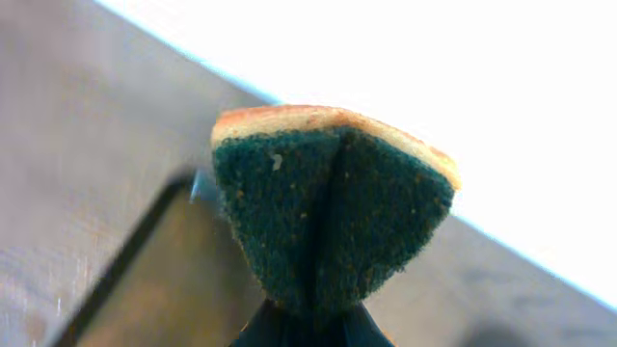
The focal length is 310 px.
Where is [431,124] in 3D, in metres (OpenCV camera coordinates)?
(0.151, -0.062, 0.394)

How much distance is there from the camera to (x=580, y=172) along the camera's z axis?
369mm

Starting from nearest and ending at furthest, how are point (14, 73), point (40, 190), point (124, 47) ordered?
point (40, 190)
point (14, 73)
point (124, 47)

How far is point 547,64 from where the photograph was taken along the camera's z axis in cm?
29.5

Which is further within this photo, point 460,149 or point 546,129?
point 460,149

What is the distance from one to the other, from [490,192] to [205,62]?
1.496 ft

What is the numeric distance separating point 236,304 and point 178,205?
5.27 inches

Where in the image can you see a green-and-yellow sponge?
(328, 217)

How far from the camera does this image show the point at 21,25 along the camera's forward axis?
403 mm

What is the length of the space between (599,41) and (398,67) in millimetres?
172

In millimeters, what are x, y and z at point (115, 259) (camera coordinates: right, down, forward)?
(-205, 90, 325)

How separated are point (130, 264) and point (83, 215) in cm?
7.4

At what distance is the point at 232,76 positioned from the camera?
1.509ft

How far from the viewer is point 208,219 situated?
38.1 cm

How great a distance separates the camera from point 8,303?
27.9 centimetres

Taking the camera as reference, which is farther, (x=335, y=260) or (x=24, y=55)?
(x=24, y=55)

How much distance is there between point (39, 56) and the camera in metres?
0.393

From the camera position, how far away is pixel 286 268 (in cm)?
6.8
